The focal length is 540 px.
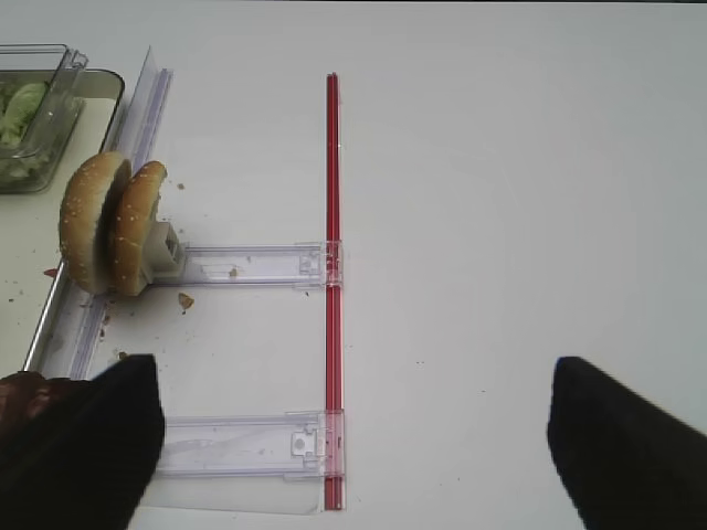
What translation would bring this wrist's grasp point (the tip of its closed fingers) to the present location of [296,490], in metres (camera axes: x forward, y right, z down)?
(0.162, -0.031, 0.093)

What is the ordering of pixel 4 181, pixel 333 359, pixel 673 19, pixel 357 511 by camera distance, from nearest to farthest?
pixel 357 511 < pixel 333 359 < pixel 4 181 < pixel 673 19

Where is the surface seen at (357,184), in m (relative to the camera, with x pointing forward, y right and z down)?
(0.402, 0.001, -0.047)

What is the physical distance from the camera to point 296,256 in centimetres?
36.2

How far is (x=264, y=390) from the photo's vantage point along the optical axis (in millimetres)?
311

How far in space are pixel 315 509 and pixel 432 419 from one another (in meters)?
0.078

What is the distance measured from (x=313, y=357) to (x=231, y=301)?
0.215ft

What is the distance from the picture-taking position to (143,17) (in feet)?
1.699

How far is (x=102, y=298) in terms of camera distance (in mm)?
339

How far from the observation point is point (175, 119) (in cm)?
44.0

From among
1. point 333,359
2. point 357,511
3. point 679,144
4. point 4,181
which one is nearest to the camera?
point 357,511

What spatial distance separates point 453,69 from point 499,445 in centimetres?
32.7

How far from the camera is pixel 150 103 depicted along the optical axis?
0.449m

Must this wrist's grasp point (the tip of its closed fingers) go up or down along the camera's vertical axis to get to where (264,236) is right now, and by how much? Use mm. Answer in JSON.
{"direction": "up", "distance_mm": 41}

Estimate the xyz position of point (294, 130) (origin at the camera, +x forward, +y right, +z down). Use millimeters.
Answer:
(435, -50, -95)

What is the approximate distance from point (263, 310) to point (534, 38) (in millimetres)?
369

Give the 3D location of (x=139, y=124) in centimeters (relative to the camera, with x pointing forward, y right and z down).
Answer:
(43.4, -17.4, -9.9)

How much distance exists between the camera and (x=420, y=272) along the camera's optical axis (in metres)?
0.357

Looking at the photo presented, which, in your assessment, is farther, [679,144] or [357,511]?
[679,144]

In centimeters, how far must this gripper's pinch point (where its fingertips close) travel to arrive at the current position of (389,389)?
19.9

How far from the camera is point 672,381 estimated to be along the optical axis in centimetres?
31.7

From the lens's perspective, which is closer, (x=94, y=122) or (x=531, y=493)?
(x=531, y=493)

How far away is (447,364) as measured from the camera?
1.052ft

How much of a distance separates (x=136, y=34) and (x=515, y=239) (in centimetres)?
39.0

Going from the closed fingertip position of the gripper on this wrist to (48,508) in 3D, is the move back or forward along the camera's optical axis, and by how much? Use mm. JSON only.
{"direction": "back", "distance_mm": 40}

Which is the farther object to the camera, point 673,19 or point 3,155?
point 673,19

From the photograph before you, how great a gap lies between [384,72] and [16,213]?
1.020ft
